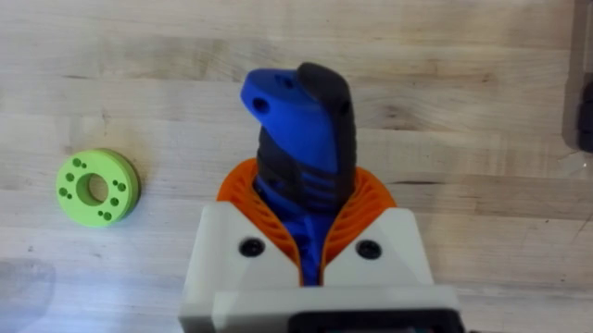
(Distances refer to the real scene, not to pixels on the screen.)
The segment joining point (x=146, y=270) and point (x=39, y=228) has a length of 5.6 inches.
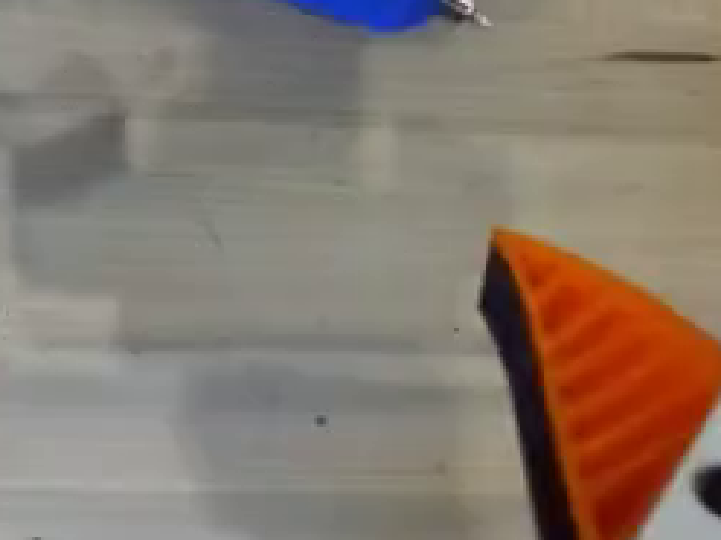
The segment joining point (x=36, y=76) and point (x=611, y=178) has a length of 9.2 inches.
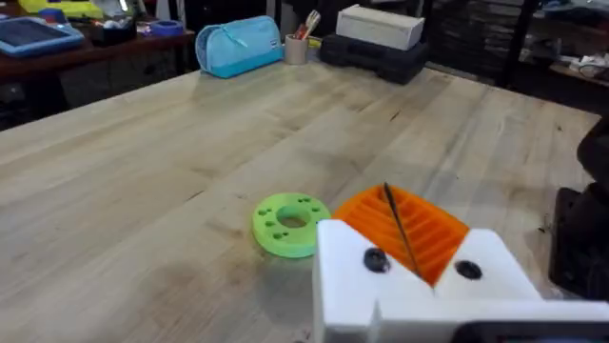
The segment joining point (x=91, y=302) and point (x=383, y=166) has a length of 15.6 inches.
